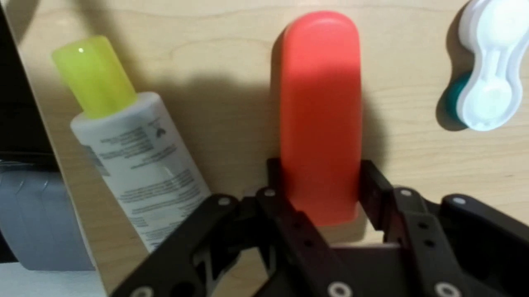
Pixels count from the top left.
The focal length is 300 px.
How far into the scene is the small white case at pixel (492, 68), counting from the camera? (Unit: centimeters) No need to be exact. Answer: 14 centimeters or so.
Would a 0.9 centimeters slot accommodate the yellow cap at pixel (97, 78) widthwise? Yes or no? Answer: No.
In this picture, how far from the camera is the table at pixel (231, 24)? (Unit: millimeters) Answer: I'd estimate 139 millimeters.
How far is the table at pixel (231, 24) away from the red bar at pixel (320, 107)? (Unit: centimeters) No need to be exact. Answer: About 6 centimeters.
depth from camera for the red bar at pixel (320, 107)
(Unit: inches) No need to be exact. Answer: Its depth is about 6 inches.
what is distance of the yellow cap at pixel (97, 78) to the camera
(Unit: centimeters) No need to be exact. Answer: 12 centimeters, roughly.
